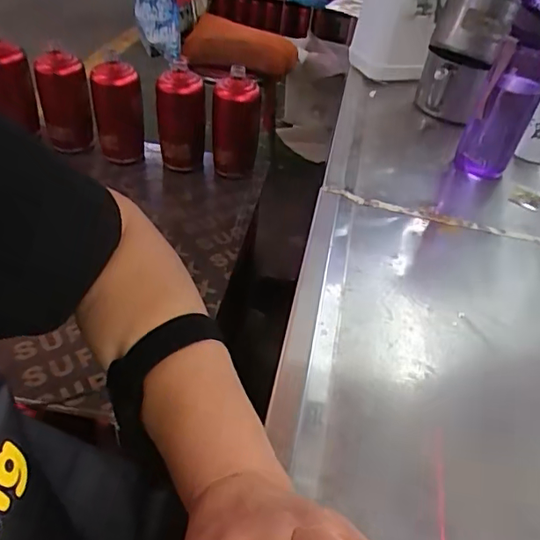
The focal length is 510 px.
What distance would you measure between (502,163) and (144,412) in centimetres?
60.5

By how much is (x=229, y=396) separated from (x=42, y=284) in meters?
0.159

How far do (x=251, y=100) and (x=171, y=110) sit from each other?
0.142 metres

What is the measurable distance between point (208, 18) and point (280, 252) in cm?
91.5

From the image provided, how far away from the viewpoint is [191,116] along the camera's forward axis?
0.888 meters

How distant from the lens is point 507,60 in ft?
2.030

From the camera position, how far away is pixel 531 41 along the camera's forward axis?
0.594 m

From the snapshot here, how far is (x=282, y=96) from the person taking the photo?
2213mm

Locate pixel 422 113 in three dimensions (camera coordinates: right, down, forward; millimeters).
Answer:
(249, -255, 839)

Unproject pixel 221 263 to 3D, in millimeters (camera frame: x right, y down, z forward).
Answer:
(-73, -10, 767)

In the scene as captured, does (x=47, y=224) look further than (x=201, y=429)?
Yes

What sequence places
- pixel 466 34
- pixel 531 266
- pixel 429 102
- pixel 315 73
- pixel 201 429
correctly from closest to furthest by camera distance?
pixel 201 429 → pixel 531 266 → pixel 466 34 → pixel 429 102 → pixel 315 73

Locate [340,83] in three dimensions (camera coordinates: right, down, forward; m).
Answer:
(0.253, -0.669, 1.839)

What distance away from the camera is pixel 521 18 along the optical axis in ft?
1.951

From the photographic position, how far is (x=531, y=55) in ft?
1.990

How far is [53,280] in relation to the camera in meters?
0.358

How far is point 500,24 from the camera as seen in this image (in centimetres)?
72.1

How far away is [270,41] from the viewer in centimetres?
163.5

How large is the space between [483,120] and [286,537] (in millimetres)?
599

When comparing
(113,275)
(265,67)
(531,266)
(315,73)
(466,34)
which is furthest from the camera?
(315,73)

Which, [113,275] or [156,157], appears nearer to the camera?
[113,275]

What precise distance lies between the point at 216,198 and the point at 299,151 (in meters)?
1.175
